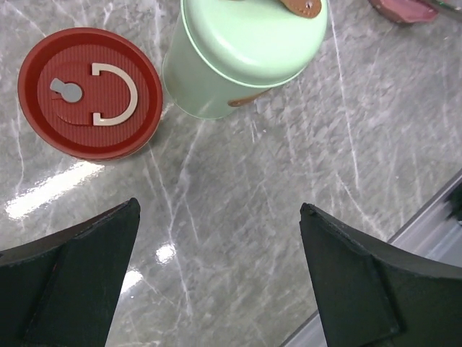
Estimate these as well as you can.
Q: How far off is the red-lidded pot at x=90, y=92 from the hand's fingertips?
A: Roughly 0.174 metres.
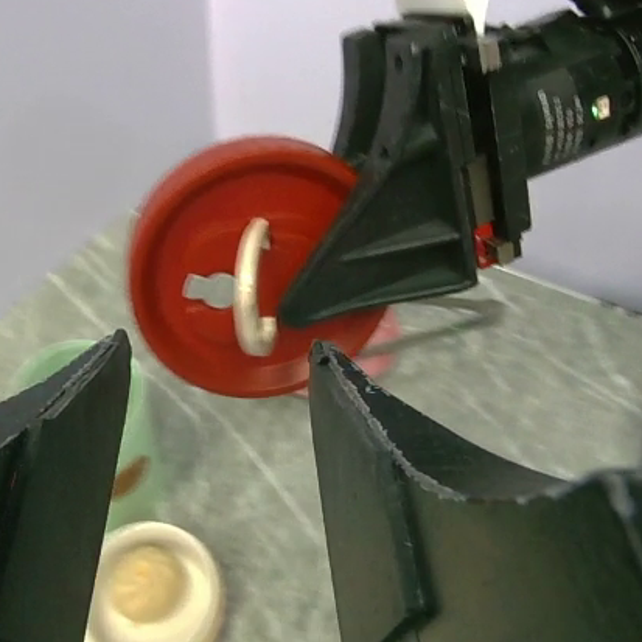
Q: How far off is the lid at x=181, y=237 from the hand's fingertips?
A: Roughly 0.104 metres.
